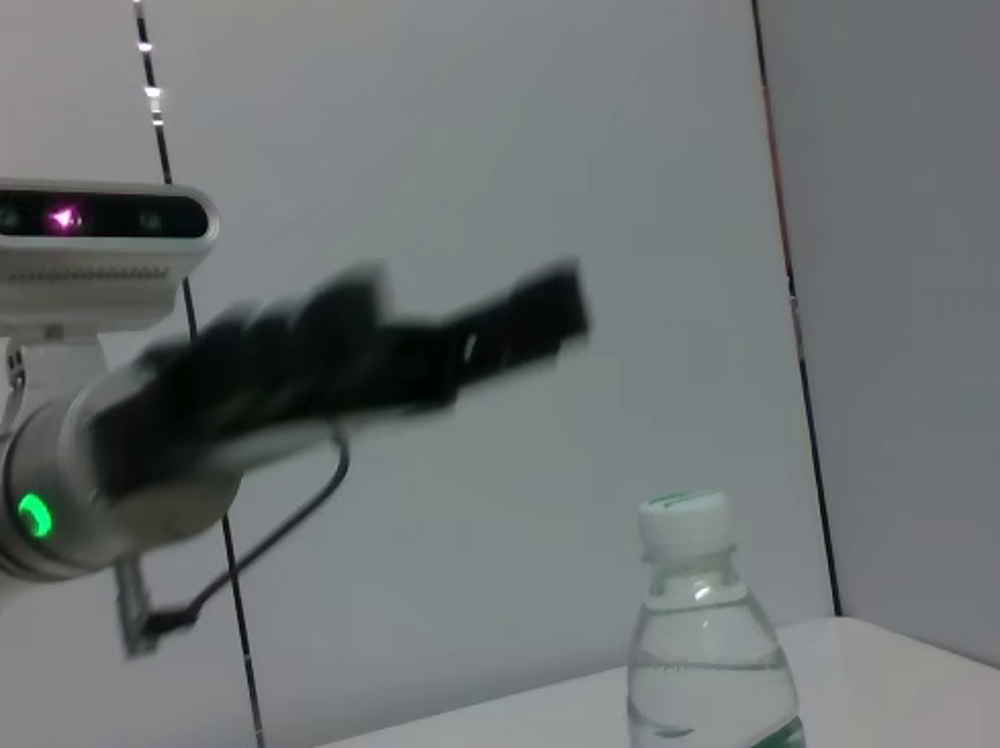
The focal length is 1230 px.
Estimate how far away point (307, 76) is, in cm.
78.8
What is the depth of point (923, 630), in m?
0.798
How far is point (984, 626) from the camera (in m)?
0.739
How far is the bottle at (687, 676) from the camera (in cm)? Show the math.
Real size ~ 5.6 cm
Endpoints: (628, 684), (788, 665)
Size in the image = sqrt((788 - 628)**2 + (684 - 665)**2) = 161 px
Distance from the camera = focal length * real size / size in the image = 1230 * 5.6 / 161 = 42.8 cm
